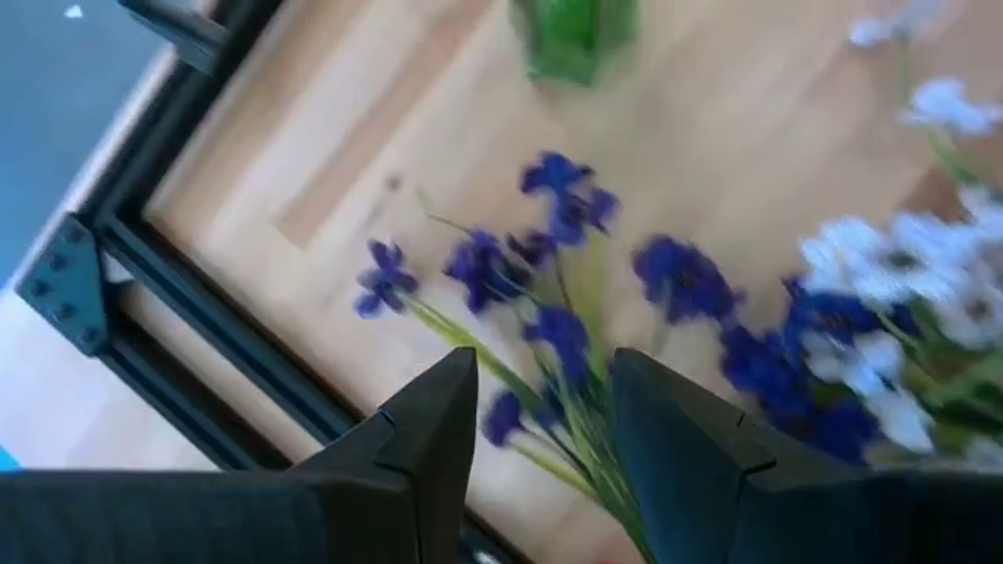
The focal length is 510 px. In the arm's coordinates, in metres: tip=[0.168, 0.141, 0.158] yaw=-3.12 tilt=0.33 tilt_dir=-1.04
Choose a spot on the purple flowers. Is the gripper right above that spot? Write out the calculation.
Purple flowers: pixel (560, 334)
Spot straight below the gripper: (576, 304)
Offset right in the picture ≈ -0.008 m
Offset up in the picture ≈ -0.016 m
Picture right, in the arm's axes = (cos(yaw), sin(yaw)) = (cos(-3.12), sin(-3.12)) = (-1.000, -0.022)
Picture up, in the arm's axes = (-sin(yaw), cos(yaw)) = (0.022, -1.000)
Move = offset right × picture right + offset up × picture up = -0.008 × (-1.000, -0.022) + (-0.016) × (0.022, -1.000) = (0.008, 0.016) m
Goal = tip + move = (0.168, 0.141) + (0.008, 0.016) = (0.176, 0.157) m
Distance to move = √(0.008² + 0.016²) = 0.018 m
Lined up (within 0.02 m)? 0.018 < 0.02, so yes
